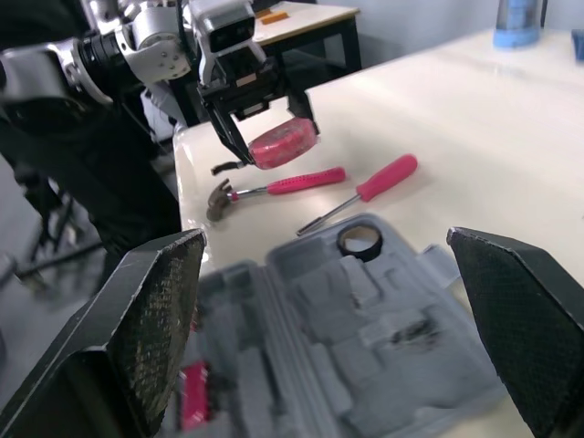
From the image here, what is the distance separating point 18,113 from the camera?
36.2 centimetres

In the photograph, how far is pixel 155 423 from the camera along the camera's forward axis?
67 millimetres

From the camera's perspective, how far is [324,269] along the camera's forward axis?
33.2 cm

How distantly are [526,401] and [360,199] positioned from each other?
35.1cm

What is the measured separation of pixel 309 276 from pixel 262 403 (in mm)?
118

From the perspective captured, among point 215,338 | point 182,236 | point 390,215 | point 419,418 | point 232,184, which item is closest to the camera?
point 182,236

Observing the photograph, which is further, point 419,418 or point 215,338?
point 215,338

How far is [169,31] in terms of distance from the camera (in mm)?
349

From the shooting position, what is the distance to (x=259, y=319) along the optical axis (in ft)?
0.98

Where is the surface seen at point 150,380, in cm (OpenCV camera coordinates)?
(-2.6, 2.9, 6.5)

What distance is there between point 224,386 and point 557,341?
23.7 cm

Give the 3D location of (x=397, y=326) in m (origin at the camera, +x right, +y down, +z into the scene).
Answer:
(0.079, 0.081, 0.271)

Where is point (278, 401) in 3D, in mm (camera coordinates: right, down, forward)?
(-9, 123, 243)

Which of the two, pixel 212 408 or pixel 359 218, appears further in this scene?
pixel 359 218

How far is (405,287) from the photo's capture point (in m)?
0.30

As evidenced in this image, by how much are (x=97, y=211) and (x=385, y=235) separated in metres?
0.81

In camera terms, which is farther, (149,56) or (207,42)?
(149,56)

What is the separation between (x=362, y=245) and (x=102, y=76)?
0.32m

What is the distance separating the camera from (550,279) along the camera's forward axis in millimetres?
65

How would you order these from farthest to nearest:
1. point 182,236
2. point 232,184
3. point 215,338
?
1. point 232,184
2. point 215,338
3. point 182,236

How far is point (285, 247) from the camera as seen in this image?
354mm

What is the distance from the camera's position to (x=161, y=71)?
381mm

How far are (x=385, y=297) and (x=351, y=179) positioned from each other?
20.1cm
